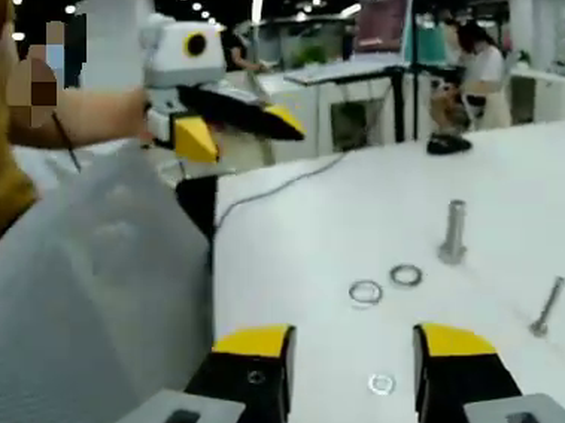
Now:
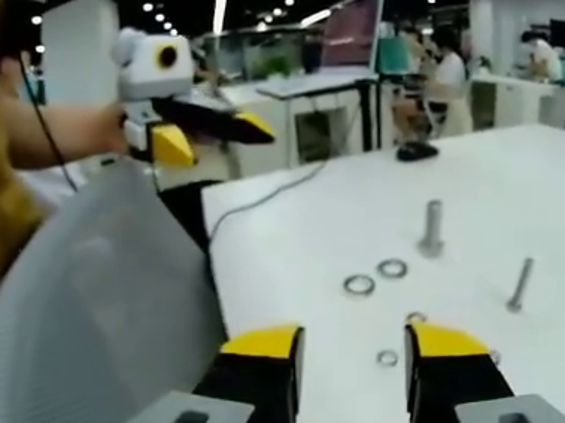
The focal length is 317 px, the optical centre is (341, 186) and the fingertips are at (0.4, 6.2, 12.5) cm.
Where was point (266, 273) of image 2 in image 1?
[273, 269]
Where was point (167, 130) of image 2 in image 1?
[190, 122]
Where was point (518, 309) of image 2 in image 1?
[543, 332]
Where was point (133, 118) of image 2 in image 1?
[157, 107]
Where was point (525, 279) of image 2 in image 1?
[553, 300]
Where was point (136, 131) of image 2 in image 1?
[159, 121]
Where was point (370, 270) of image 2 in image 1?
[382, 275]
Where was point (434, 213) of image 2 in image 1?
[457, 215]
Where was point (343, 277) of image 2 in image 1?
[351, 282]
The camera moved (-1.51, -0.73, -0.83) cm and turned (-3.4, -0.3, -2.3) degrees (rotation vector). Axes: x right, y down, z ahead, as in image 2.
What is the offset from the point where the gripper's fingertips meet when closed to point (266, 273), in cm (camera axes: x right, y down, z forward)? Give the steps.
Match in image 1: (273, 269)
Lens distortion: too large to triangulate
Depth ~ 35.6 cm
Right of the camera ~ -8.9 cm
Down from the camera ~ 10.2 cm
Offset = (right, down, depth) - fingertips = (-8.9, 10.2, 35.6) - (0.4, 6.2, 12.5) = (-9.3, 4.0, 23.1) cm
Between the fingers? no
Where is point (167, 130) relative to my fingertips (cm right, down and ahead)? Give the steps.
Match in image 1: (190, 122)
Lens distortion: too large to triangulate
Depth ~ 21.4 cm
Right of the camera ~ -13.3 cm
Down from the camera ~ -4.3 cm
Offset = (right, down, depth) - fingertips = (-13.3, -4.3, 21.4) - (0.4, 6.2, 12.5) = (-13.7, -10.5, 8.9) cm
Between the fingers? no
